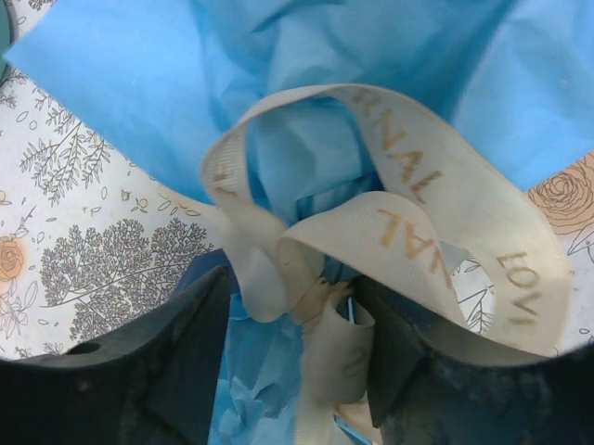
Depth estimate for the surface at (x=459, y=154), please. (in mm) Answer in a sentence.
Seen from the camera, the surface at (x=459, y=154) lies at a depth of 106 mm.
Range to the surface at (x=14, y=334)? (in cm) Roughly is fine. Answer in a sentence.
Seen from the camera, the surface at (x=14, y=334) lies at a depth of 27 cm.
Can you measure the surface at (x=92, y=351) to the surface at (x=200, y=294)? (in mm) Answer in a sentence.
The Euclidean distance from the surface at (x=92, y=351) to the surface at (x=200, y=294) measures 42 mm.
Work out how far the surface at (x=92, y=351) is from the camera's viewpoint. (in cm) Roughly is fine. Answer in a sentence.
The range from the camera to the surface at (x=92, y=351) is 7 cm.
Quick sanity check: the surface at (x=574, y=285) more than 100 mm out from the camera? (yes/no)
Yes
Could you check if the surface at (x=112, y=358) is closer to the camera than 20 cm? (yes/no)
Yes
